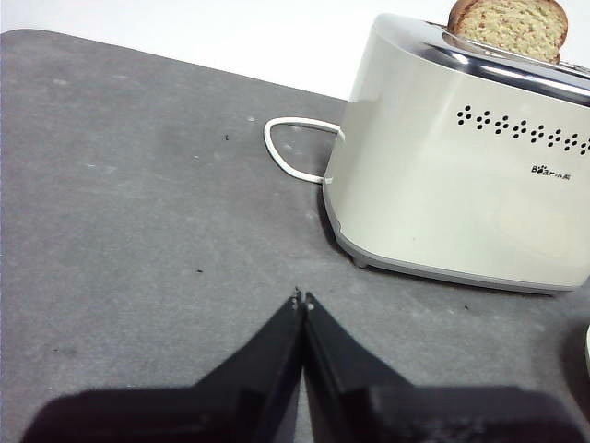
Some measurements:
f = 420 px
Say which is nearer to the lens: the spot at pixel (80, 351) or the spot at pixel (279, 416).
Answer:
The spot at pixel (279, 416).
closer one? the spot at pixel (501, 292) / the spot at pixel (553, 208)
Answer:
The spot at pixel (553, 208).
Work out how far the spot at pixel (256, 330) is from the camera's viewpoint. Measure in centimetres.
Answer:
Around 28.1 centimeters.
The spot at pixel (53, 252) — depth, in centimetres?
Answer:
Around 29.4 centimeters.
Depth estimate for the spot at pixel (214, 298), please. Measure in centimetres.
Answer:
Around 29.5 centimeters.
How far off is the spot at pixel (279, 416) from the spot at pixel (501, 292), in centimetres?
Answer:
Around 35.5 centimeters.
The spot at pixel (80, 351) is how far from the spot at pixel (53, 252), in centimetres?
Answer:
Around 8.9 centimeters.
